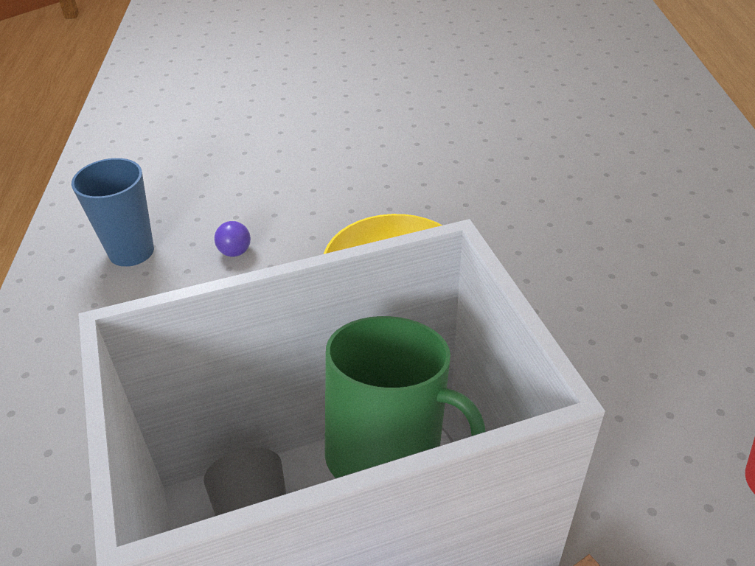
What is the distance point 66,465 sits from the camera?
2.276 feet

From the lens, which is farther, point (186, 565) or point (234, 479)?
point (234, 479)

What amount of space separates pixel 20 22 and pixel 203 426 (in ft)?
11.143

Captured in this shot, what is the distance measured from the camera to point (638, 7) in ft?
4.556

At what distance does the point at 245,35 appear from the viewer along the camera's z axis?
134.2cm

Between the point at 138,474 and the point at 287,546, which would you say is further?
the point at 138,474

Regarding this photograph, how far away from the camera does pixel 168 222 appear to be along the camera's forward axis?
954mm

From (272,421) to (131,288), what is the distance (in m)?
0.305

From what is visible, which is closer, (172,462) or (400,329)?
(400,329)

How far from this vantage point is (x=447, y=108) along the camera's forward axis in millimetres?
1141

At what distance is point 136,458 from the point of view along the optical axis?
0.548 meters

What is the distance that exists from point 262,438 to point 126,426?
0.156 meters

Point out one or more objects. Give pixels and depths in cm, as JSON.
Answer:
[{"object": "mug", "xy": [386, 413], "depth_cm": 49.9}, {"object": "cup", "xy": [118, 210], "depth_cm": 82.9}]

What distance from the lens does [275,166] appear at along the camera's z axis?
1.040 meters

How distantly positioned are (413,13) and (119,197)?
2.582ft

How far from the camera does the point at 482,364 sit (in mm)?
615

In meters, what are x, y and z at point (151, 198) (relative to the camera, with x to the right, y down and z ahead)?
(-0.300, -0.112, 0.993)

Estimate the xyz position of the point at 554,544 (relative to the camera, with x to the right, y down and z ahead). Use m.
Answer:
(0.132, 0.196, 0.561)
